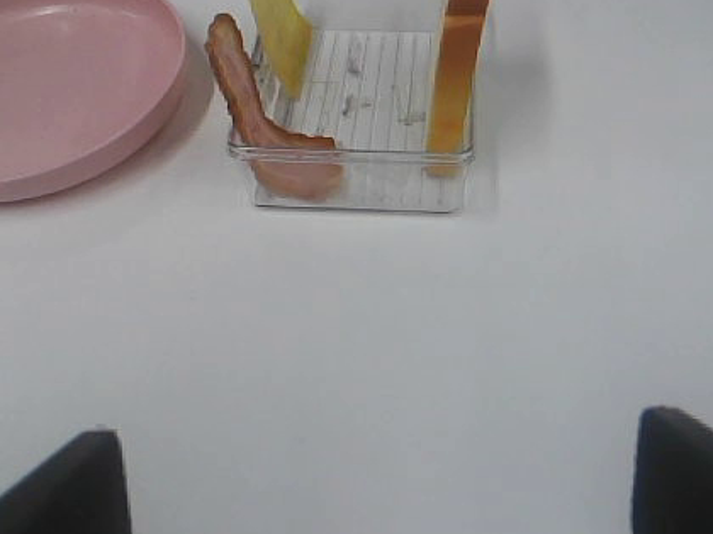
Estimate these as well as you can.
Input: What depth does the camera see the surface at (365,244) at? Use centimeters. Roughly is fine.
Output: 46 centimeters
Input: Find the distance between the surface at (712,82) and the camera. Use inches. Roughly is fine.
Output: 21 inches
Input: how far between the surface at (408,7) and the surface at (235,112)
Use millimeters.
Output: 186 millimeters
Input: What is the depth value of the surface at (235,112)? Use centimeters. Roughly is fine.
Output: 45 centimeters
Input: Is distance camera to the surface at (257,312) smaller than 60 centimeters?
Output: yes
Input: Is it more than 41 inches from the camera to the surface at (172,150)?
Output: no
